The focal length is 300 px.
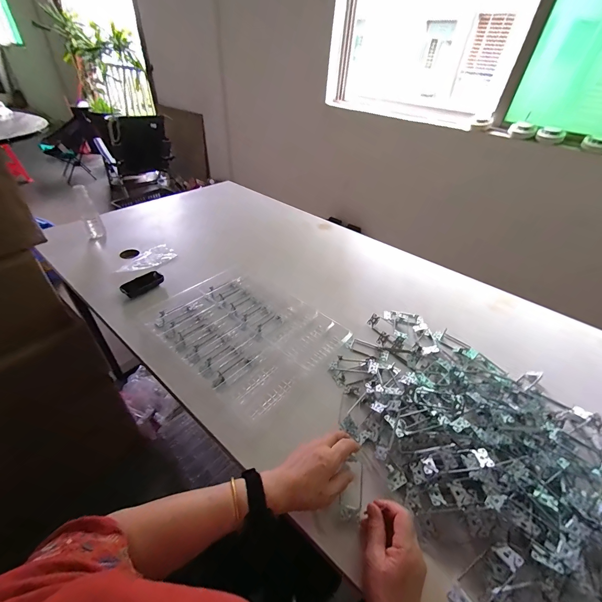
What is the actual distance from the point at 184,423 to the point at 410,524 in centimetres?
102.7

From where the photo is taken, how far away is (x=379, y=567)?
36.6cm

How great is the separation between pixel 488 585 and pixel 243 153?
270.9 centimetres

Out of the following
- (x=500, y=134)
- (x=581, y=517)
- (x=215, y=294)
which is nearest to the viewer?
(x=581, y=517)

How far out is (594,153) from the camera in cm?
116.0

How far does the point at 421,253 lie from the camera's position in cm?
175.1

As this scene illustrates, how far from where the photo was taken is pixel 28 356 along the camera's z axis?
0.807m

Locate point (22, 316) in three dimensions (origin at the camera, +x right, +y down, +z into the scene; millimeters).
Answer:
(-721, 41, 764)

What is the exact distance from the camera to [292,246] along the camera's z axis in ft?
3.433

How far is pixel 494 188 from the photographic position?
1.440 m

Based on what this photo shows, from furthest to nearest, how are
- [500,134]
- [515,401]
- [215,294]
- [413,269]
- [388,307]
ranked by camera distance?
[500,134] → [413,269] → [388,307] → [215,294] → [515,401]

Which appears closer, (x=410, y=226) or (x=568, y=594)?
(x=568, y=594)

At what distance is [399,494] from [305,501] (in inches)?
6.88

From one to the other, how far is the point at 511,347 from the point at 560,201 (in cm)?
99.8

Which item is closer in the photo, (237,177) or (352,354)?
(352,354)

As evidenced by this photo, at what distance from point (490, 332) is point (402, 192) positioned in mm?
1028

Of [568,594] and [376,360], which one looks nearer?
[568,594]

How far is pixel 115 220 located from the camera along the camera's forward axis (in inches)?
44.07

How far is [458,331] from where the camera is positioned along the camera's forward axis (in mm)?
835

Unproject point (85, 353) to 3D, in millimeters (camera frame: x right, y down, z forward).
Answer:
(-672, 162, 919)

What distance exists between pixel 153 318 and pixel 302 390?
1.340ft

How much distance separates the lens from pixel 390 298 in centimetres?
91.8

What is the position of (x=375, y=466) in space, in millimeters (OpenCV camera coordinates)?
(129, 287, 513)
